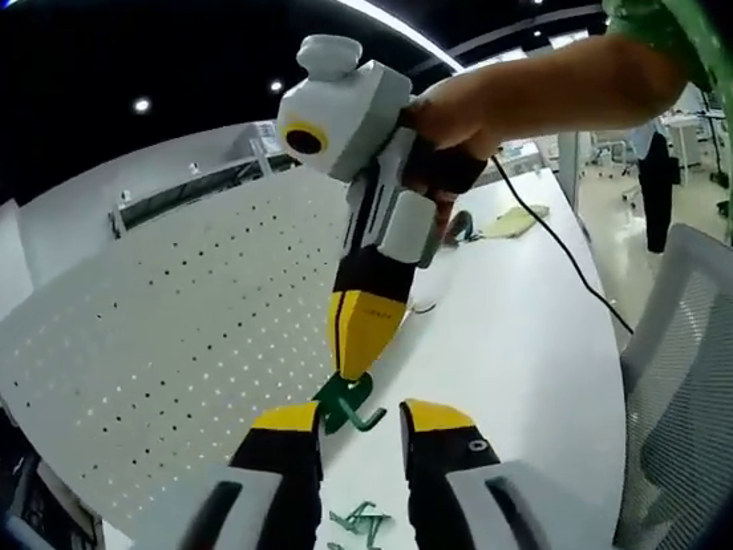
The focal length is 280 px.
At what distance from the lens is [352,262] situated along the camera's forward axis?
0.153 metres

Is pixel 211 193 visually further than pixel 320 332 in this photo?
Yes

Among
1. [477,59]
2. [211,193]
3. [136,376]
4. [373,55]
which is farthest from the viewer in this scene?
[477,59]

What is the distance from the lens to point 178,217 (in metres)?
0.284

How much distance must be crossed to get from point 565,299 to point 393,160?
0.429m

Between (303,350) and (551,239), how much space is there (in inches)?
25.24

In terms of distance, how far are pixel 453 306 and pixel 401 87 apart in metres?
0.492

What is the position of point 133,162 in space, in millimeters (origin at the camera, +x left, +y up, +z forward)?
(2335, 1124, 1919)

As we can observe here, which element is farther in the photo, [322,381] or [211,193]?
[211,193]

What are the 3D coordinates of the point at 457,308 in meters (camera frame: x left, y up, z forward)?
(-0.185, -0.069, 0.547)

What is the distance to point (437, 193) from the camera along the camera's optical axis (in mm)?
188

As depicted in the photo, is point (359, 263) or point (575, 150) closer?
point (359, 263)

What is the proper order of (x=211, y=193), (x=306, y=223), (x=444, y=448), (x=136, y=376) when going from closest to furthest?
(x=444, y=448)
(x=136, y=376)
(x=306, y=223)
(x=211, y=193)

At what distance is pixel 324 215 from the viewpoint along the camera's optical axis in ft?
1.550

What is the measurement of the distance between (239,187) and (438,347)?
1.331ft

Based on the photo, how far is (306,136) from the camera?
5.66 inches

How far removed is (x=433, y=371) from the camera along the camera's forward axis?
410 mm

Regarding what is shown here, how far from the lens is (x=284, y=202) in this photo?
413 mm

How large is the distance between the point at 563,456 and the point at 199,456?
1.341ft

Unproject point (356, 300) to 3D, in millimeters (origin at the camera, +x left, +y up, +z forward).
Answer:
(5, -12, 129)

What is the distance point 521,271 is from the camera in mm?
552

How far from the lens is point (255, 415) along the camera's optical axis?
323mm

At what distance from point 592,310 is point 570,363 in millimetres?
120
